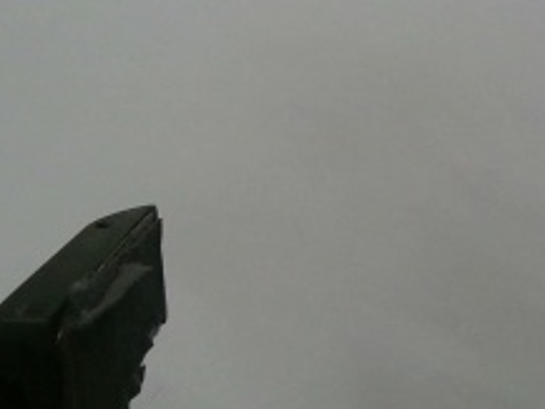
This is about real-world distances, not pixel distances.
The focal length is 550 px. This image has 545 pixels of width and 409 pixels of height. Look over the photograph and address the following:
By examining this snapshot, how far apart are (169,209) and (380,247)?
0.078 m

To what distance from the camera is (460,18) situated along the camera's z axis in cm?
21.9

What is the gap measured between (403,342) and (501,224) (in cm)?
5.1

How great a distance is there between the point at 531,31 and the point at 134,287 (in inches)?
7.65

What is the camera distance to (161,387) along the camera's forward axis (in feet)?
0.570

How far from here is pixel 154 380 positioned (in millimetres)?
175

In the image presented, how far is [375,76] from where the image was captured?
21.4 centimetres

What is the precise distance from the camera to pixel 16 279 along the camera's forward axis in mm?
204

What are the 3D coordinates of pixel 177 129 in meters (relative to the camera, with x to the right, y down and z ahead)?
(-0.037, -0.030, 0.221)

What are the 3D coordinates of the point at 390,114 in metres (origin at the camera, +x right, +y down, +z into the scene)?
(0.045, -0.034, 0.204)

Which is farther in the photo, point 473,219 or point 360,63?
point 360,63

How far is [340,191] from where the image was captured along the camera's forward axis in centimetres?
19.3

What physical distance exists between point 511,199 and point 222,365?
109mm

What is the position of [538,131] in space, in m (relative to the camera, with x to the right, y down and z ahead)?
(0.096, -0.026, 0.187)

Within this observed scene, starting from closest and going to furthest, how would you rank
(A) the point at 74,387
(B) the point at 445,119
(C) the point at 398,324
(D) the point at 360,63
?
1. (A) the point at 74,387
2. (C) the point at 398,324
3. (B) the point at 445,119
4. (D) the point at 360,63

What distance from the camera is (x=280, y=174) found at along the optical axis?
202 millimetres

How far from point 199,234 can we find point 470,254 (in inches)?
3.67

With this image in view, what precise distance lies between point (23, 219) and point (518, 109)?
0.624ft

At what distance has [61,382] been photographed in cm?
6.8

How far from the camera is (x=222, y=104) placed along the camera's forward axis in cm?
22.3

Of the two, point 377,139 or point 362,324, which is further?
point 377,139

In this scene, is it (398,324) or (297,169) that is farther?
(297,169)

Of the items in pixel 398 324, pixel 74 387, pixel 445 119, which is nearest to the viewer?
pixel 74 387
